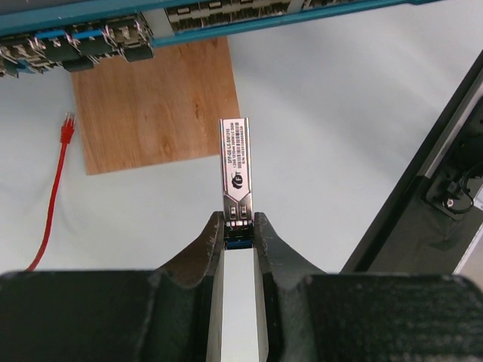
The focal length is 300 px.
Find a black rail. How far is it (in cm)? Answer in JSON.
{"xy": [423, 189], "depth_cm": 44.3}
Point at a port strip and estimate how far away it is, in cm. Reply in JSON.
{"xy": [114, 34], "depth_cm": 12.2}
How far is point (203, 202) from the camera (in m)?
0.42
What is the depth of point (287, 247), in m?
0.10
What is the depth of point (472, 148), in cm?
40.7
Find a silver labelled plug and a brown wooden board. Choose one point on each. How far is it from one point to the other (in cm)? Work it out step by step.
Silver labelled plug: pixel (235, 167), depth ≈ 13.1 cm
Brown wooden board: pixel (155, 105), depth ≈ 40.2 cm
Gap across the image ≈ 15.4 cm
Depth gap = 40.2 - 13.1 = 27.1 cm
Total distance = sqrt(gap across the image^2 + depth gap^2) = sqrt(15.4^2 + 27.1^2) = 31.2 cm
